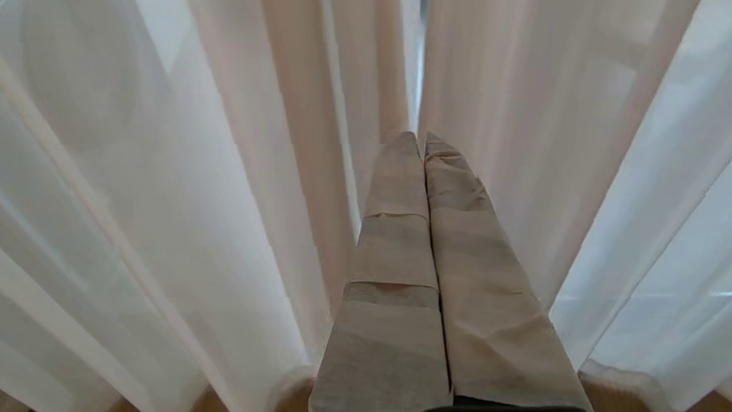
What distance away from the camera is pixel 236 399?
40.48 inches

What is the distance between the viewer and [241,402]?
1.053 metres

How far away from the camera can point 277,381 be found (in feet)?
3.614

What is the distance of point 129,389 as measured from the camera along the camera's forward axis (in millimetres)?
1035
